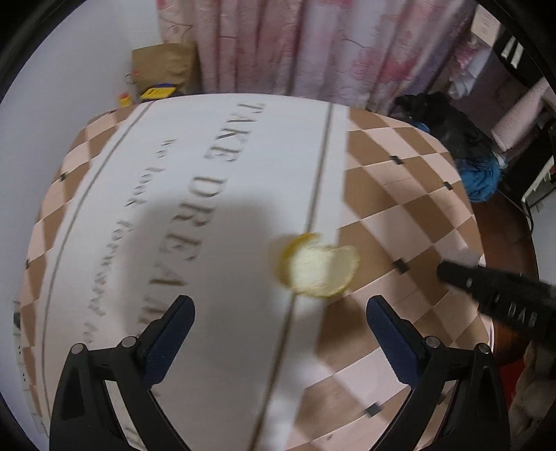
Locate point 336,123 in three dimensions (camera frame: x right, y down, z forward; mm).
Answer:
(63, -125, 210)

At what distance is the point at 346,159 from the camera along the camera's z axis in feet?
0.625

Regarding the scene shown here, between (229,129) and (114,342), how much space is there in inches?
8.60

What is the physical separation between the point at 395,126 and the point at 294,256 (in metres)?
0.234

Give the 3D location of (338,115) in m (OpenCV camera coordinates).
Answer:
(0.070, -0.141, 0.217)

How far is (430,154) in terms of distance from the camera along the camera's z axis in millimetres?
216

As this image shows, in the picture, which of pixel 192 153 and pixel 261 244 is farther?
pixel 192 153

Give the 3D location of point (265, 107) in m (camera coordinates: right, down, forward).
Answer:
(-0.016, -0.144, 0.208)

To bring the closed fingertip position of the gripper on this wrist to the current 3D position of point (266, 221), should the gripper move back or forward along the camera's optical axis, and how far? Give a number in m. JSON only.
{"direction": "forward", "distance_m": 0.028}

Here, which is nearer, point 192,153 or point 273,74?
point 192,153

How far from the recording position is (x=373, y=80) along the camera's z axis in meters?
0.704

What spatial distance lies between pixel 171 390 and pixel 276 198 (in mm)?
168

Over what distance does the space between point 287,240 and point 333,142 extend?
0.117 metres

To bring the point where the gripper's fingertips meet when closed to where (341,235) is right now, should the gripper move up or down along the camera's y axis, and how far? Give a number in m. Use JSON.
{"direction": "up", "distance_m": 0.034}

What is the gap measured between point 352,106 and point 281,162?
32.00 inches

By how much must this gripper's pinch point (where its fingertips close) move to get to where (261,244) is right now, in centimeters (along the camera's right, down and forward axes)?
(-1.3, -2.8, 2.2)

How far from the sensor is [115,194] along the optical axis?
0.155m

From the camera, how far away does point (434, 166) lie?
20.8 cm

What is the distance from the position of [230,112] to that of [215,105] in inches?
0.98

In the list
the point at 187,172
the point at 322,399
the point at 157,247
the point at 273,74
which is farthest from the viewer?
the point at 273,74

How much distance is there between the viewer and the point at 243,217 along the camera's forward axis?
158 millimetres

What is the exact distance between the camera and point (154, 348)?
0.207ft

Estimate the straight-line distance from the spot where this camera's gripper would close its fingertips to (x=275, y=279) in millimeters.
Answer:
15

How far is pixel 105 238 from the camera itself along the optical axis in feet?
0.457

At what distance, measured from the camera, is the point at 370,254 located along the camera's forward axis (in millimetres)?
157

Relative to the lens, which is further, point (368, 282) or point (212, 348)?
point (368, 282)

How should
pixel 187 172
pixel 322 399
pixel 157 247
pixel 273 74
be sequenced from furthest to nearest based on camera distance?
pixel 273 74 → pixel 187 172 → pixel 157 247 → pixel 322 399
